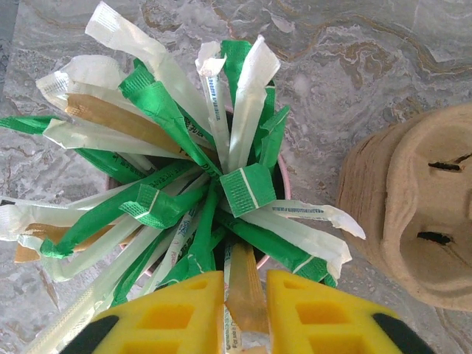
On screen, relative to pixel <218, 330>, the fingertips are higher.
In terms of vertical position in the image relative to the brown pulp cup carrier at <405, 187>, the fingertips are further down.
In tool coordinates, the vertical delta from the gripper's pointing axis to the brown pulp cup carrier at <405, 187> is 4 mm up.
